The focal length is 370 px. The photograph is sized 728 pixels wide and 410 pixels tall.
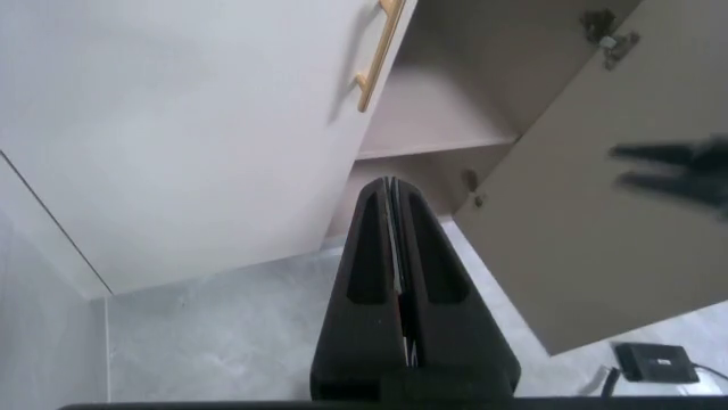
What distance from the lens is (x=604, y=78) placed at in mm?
575

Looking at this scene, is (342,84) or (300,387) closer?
(342,84)

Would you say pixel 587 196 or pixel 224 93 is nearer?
pixel 224 93

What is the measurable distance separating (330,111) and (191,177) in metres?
0.196

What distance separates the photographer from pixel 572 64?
619 millimetres

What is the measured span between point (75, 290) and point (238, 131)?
1.319ft

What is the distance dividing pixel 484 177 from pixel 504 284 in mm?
257

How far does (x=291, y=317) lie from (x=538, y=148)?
0.628 m

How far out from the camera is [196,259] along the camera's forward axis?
659 mm

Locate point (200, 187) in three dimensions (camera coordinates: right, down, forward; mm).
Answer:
(-216, -29, 495)

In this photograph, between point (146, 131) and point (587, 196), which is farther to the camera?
point (587, 196)

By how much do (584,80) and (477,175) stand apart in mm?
316

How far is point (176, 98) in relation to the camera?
364mm

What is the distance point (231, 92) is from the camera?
383 mm

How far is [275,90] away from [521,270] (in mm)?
664

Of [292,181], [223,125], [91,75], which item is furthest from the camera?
[292,181]

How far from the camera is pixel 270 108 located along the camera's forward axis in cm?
42.3

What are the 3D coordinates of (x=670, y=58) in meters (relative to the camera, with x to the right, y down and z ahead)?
(0.424, -0.206, 0.498)

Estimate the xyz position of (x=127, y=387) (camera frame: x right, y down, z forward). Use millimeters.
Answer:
(-429, 329, 672)

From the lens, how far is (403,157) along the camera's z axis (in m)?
1.013

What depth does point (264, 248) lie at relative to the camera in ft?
2.371

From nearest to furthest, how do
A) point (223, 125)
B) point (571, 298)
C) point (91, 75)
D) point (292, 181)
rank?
point (91, 75) → point (223, 125) → point (292, 181) → point (571, 298)

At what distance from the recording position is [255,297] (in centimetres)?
82.6
